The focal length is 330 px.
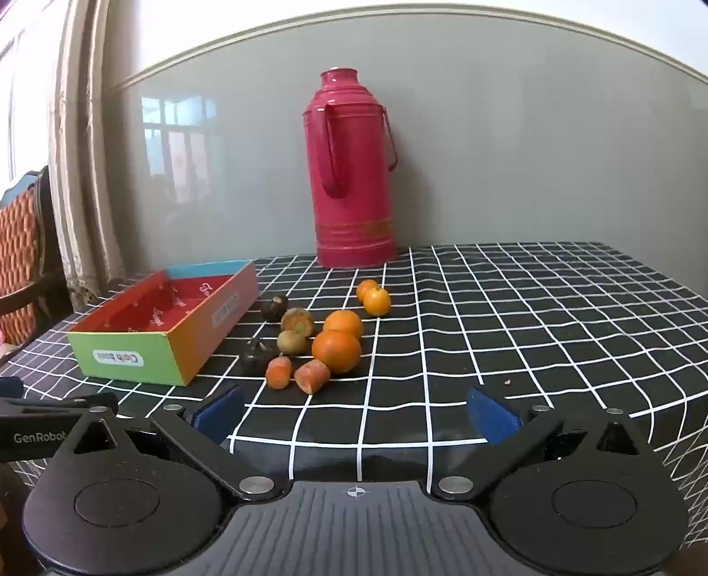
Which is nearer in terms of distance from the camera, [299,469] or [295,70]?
[299,469]

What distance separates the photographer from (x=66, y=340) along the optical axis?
392mm

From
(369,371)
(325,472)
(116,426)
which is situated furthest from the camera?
(369,371)

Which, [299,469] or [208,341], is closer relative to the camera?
[299,469]

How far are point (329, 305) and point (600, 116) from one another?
29.11 inches

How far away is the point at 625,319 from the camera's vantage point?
303mm

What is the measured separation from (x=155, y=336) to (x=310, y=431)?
0.524 ft

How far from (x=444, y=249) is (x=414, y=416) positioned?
0.476m

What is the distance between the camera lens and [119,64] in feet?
2.043

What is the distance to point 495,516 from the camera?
0.043 metres

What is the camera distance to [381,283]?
1.629 ft

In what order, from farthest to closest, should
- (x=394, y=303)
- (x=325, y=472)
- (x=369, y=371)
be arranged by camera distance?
(x=394, y=303) → (x=369, y=371) → (x=325, y=472)

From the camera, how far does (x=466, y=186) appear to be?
0.651 m

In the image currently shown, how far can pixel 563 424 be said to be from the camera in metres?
0.070

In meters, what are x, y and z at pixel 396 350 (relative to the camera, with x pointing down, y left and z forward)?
(0.058, -0.040, 0.315)

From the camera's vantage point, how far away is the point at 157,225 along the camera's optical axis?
0.752m

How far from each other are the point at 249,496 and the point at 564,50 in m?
0.892

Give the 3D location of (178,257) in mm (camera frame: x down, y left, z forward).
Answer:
(-81, 441, 771)

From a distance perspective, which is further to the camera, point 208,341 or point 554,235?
point 554,235

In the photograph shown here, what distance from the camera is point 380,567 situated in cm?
3.5

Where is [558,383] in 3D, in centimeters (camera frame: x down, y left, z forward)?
(7.5, -16.5, 22.9)

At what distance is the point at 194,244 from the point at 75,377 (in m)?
0.515

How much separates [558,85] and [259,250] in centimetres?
78.1
